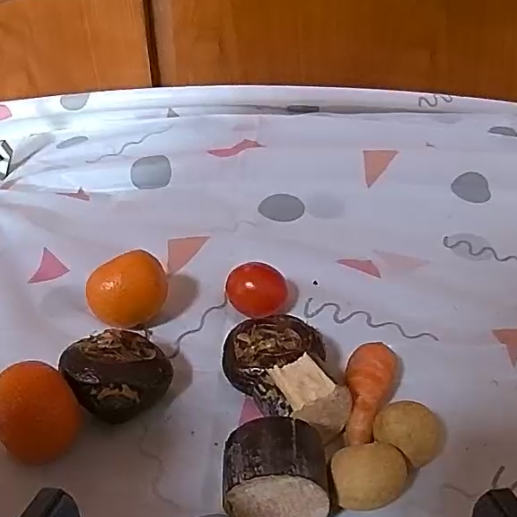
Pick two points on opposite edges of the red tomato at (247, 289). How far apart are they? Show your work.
Real size ~ 3.2 cm
Endpoints: (224, 289), (289, 289)
Apparent size = 289 - 224 = 65 px
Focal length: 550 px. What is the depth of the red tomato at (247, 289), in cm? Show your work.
Depth = focal length * real size / apparent size = 550 * 3.2 / 65 = 27.1 cm
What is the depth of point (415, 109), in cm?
48.1
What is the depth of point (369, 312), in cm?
27.9
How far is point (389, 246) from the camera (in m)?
0.329
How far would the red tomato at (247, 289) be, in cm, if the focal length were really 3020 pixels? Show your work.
Depth = focal length * real size / apparent size = 3020 * 3.2 / 65 = 148.7 cm
